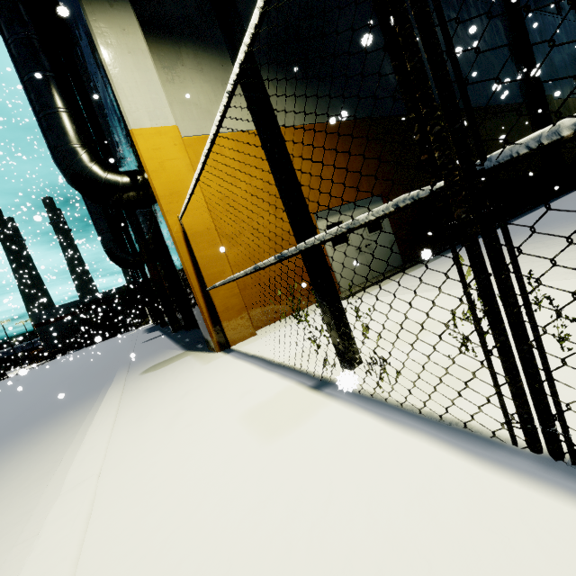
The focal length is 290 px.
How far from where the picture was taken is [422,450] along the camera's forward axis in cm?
166

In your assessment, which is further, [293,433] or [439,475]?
[293,433]

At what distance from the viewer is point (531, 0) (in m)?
16.4

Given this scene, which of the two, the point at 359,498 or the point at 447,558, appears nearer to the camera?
the point at 447,558

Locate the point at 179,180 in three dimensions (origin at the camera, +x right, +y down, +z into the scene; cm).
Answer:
(-234, -232, 621)

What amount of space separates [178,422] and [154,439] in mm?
302

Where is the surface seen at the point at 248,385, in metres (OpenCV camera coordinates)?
(-0.49, 1.23, 3.64)

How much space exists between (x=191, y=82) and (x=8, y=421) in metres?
11.1

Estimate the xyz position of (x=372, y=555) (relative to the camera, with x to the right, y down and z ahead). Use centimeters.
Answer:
(35, 112, 121)

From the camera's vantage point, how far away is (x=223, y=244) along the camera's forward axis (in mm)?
7023

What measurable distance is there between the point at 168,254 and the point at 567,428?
1306 cm

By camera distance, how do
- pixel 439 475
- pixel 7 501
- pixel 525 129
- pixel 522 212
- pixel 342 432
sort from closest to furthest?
pixel 439 475 < pixel 342 432 < pixel 7 501 < pixel 522 212 < pixel 525 129

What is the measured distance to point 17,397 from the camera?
1430 cm

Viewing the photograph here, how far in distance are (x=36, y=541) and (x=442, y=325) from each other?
4041 millimetres

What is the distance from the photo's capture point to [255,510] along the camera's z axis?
1661mm

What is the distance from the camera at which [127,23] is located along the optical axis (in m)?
6.03

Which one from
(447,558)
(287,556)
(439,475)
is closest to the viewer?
(447,558)

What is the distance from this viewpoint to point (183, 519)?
1.80 m

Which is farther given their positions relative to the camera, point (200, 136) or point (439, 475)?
point (200, 136)

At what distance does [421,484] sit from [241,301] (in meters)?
5.45

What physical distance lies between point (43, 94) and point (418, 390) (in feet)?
30.1

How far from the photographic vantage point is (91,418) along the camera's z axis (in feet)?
18.2

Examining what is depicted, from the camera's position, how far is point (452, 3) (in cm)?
1267
